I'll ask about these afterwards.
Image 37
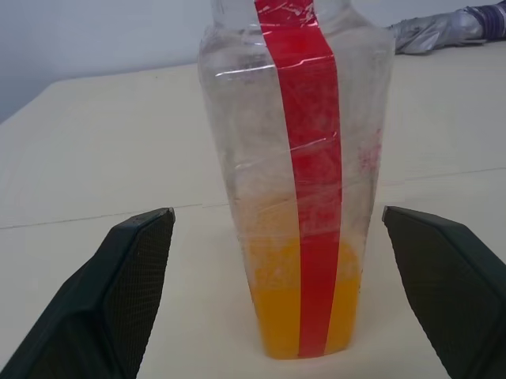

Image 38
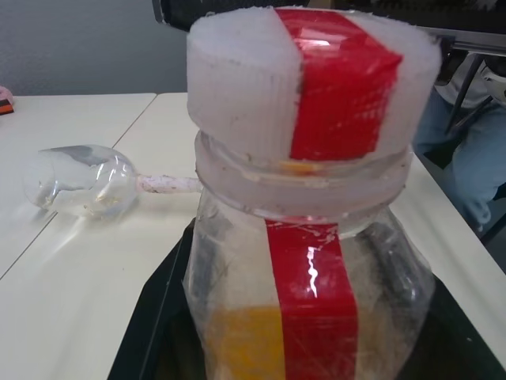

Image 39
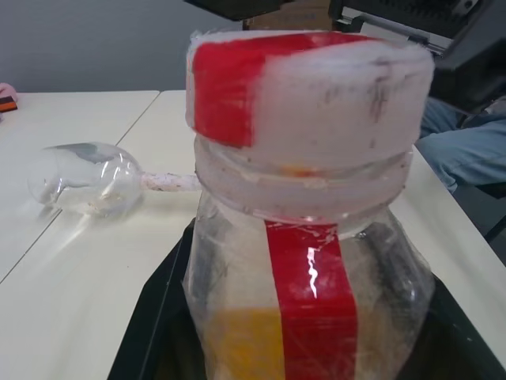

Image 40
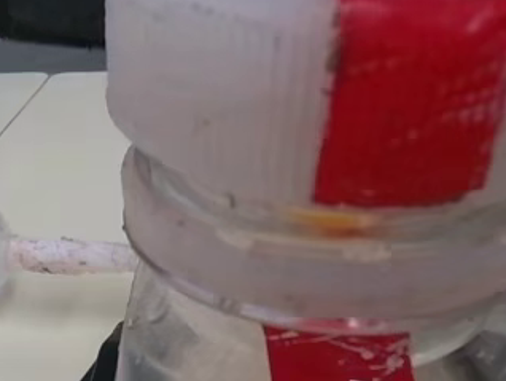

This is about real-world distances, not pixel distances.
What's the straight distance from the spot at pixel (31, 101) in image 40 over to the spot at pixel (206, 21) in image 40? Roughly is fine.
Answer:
0.54 metres
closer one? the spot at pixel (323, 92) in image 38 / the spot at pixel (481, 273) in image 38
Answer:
the spot at pixel (323, 92) in image 38
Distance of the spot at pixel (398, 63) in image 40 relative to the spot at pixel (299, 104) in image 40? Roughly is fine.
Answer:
0.01 metres
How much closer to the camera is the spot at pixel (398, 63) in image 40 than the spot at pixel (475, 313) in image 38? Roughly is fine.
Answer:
0.15 metres
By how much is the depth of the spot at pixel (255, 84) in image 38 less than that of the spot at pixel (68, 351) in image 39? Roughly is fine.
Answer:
0.13 metres
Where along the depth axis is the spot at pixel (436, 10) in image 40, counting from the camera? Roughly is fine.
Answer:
0.06 metres
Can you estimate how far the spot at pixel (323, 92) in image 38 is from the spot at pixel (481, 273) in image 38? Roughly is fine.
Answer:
0.25 metres
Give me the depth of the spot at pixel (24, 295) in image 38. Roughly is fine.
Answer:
0.24 metres
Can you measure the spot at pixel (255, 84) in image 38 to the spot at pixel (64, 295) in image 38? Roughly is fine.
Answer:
0.25 metres
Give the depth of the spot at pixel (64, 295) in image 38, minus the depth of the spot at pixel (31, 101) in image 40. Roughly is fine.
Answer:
-0.32 metres
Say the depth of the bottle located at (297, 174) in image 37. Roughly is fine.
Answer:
0.09 metres
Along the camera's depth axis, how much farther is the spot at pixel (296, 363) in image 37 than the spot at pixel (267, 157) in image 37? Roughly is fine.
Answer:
0.05 metres
